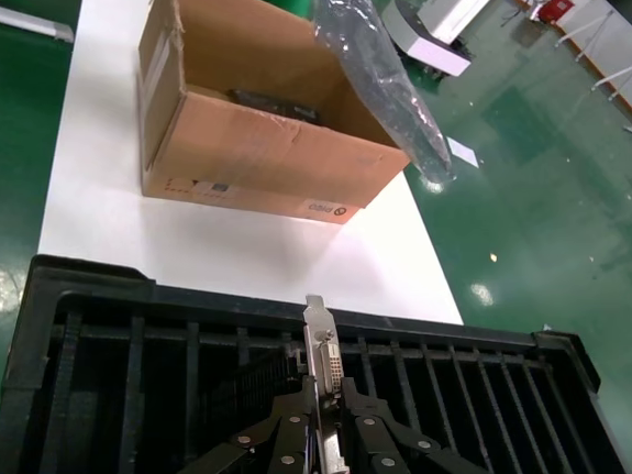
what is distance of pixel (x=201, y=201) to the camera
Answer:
0.54 m or so.
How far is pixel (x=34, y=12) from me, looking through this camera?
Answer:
Maybe 1.51 m.
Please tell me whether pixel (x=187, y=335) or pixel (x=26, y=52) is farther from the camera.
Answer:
It's pixel (x=26, y=52).
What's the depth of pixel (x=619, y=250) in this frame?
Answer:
The depth is 3.40 m.
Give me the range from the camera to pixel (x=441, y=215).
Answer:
Estimated at 2.25 m.
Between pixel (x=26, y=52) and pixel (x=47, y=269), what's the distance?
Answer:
1.51 m or so.
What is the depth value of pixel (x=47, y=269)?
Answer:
Maybe 0.25 m.
